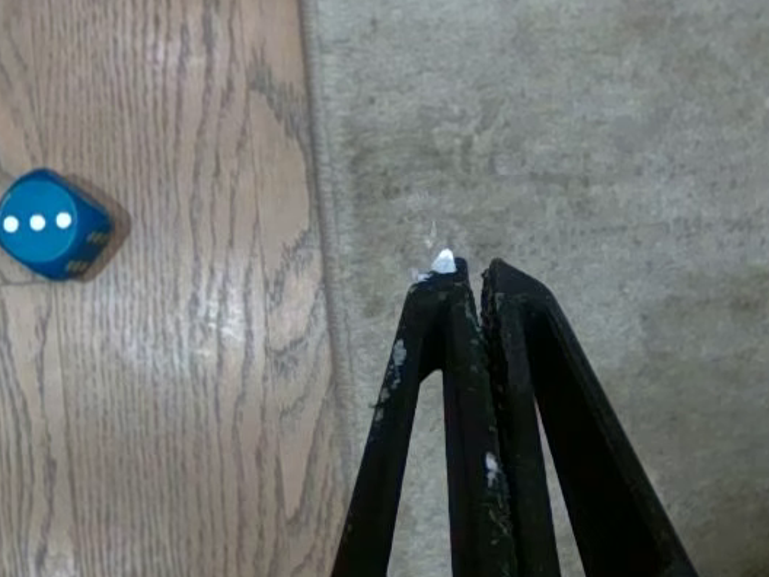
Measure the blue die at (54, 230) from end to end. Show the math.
Actual size ≈ 5.9 cm
Edges: (4, 192), (94, 260)
Size in pixels = √((94 − 4)² + (260 − 192)²) = 113 px
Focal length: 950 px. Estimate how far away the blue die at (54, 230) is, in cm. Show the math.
Distance = focal length × actual size / size in pixels = 950 × 5.9 / 113 = 49.6 cm
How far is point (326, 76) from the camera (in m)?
0.561
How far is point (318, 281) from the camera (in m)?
0.567
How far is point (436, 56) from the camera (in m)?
0.560
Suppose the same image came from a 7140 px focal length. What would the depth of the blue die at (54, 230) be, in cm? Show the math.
Distance = focal length × actual size / size in pixels = 7140 × 5.9 / 113 = 372.8 cm
